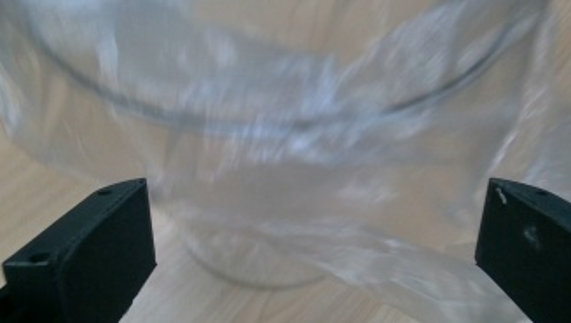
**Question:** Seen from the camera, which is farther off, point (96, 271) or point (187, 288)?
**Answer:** point (187, 288)

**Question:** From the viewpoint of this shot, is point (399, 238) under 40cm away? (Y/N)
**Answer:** Y

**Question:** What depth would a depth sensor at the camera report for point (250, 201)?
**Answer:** 24.7cm

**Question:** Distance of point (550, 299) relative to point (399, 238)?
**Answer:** 16.8cm

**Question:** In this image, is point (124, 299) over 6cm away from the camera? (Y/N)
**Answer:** Y

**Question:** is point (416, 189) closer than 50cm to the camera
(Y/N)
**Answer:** Y

